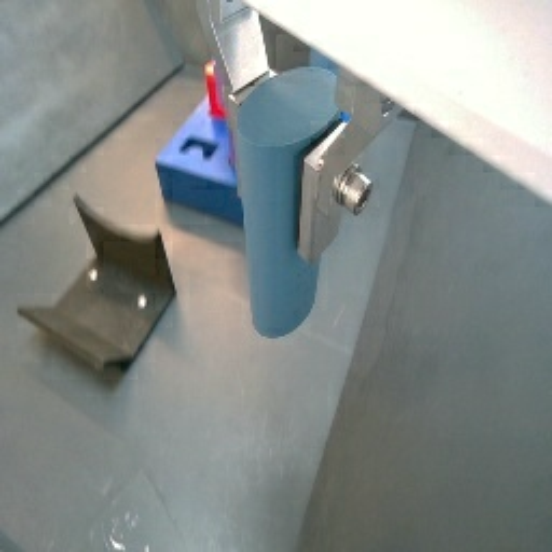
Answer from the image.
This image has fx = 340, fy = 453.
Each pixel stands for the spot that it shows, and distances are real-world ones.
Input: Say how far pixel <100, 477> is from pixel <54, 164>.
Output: Around 0.400 m.
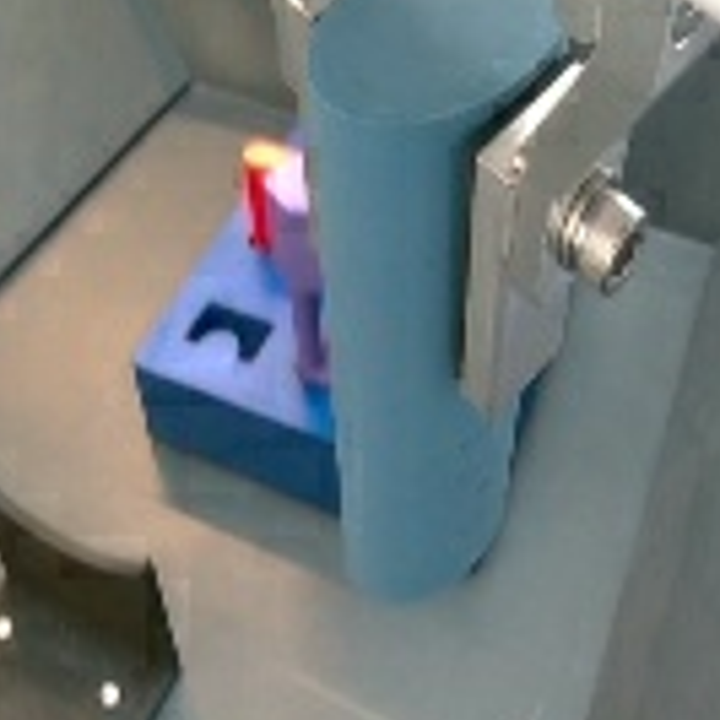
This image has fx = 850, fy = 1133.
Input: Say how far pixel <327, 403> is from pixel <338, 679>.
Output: Around 0.122 m.
